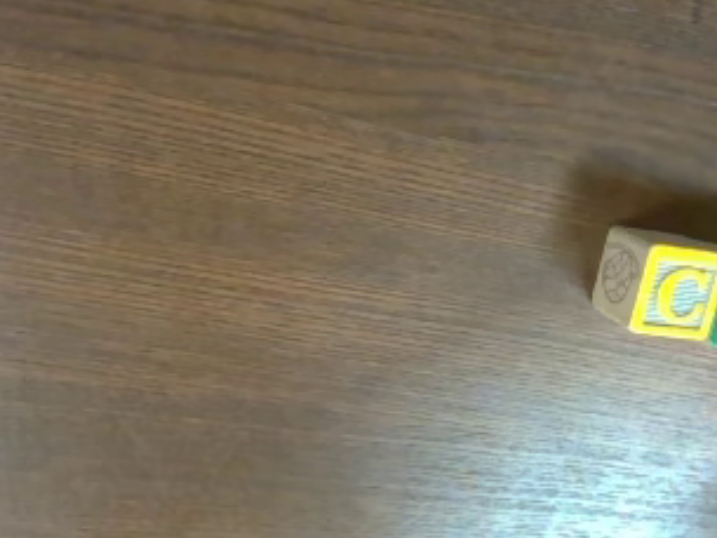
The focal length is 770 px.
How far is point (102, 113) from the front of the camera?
0.768 feet

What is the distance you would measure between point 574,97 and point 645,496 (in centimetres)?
16.2

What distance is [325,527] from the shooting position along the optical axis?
0.280 meters

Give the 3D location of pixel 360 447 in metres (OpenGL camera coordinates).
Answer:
(0.001, -0.065, -0.274)

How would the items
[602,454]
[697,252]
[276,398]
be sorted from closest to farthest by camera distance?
[697,252] → [276,398] → [602,454]

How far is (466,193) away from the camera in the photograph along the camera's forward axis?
25.6cm

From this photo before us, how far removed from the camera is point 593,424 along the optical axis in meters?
0.286

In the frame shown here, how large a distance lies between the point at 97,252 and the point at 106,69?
0.055 m

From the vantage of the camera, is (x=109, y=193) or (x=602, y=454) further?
(x=602, y=454)

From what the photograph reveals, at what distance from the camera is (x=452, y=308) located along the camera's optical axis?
0.265 metres

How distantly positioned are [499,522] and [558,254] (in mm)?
109

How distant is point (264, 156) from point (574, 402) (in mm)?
145

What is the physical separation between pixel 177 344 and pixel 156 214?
4.3cm

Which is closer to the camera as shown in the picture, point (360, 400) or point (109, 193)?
point (109, 193)

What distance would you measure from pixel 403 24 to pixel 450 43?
1.6cm

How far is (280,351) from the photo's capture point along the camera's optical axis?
261 millimetres

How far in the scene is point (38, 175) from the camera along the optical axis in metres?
0.236

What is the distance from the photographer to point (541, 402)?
0.919 feet

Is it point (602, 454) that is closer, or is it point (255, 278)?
point (255, 278)

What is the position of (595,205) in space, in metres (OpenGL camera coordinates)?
(0.083, 0.022, -0.263)

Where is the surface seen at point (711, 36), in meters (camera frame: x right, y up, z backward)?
(0.118, 0.078, -0.254)

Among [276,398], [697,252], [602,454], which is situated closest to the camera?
[697,252]

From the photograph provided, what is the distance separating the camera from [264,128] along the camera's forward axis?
24.2 centimetres
